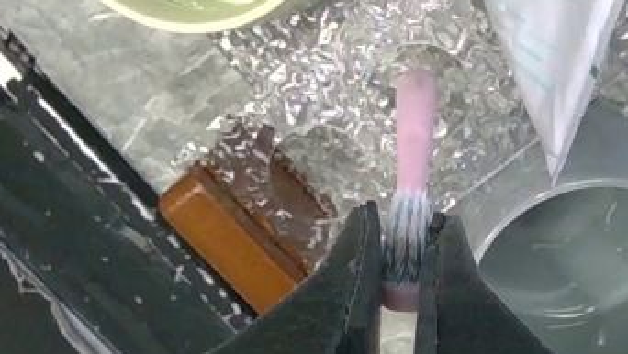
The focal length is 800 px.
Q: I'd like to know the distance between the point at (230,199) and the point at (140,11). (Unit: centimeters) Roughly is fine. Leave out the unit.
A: 7
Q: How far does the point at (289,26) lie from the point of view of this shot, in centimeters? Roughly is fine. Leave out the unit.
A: 33
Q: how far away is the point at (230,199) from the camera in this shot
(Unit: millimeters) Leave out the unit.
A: 284
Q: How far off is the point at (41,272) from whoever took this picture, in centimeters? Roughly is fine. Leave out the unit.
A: 39
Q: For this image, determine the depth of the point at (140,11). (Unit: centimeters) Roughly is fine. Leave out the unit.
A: 25
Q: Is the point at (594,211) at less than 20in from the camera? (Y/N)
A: Y.
